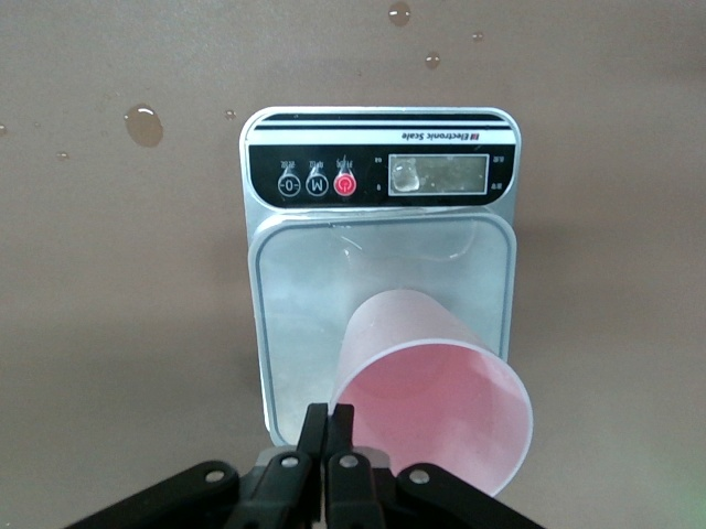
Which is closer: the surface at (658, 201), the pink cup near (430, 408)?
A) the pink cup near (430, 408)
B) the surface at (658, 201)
A)
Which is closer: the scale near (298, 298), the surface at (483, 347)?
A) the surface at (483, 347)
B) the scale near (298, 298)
A)
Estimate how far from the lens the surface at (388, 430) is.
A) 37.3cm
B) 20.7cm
B)
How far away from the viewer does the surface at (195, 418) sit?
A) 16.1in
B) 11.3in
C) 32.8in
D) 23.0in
B)
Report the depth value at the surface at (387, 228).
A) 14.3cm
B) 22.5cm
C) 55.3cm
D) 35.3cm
B)
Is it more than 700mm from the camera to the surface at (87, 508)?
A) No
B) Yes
A)
